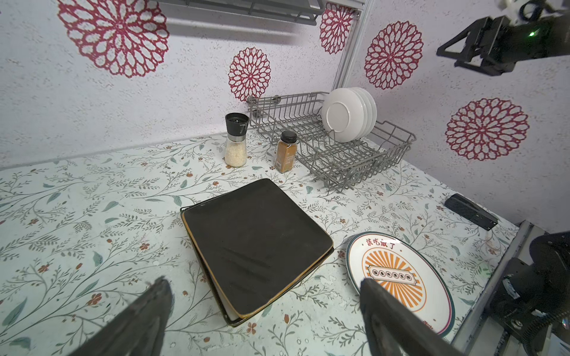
After flipping this image so left swaps with right, is the frontmost white plate at (381,258) on the left or right?
left
Which side should I shove the frontmost white plate at (381,258) from, left or right, so it slides out of the frame across the more distant side edge?
right
